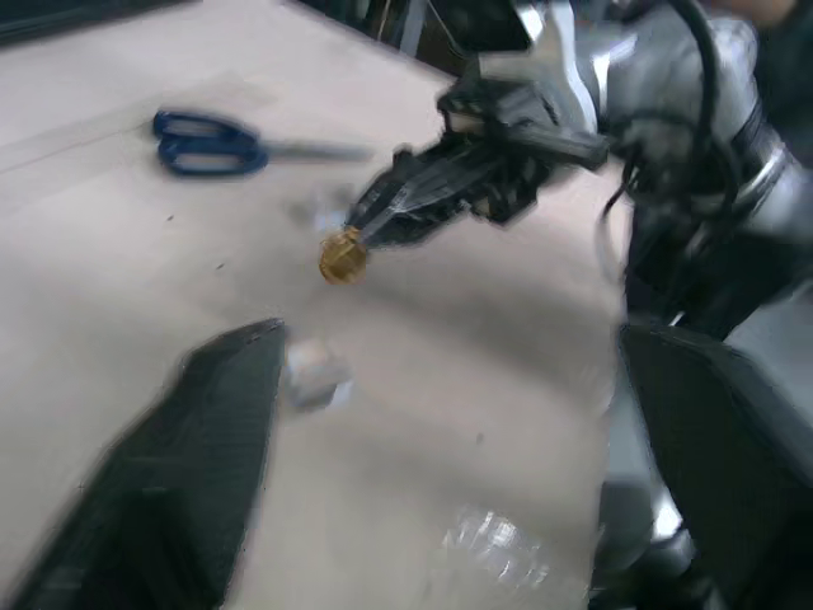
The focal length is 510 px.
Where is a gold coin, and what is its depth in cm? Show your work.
Position in the image: (341, 258)
Opposite edges: (342, 229), (342, 284)
Apparent size = 284 - 229 = 55 px
Actual size ≈ 2.2 cm
Distance from the camera = focal length * actual size / apparent size = 510 * 2.2 / 55 = 20.4 cm
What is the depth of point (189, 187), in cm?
33.3
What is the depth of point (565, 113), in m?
0.217
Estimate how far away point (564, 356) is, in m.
0.331
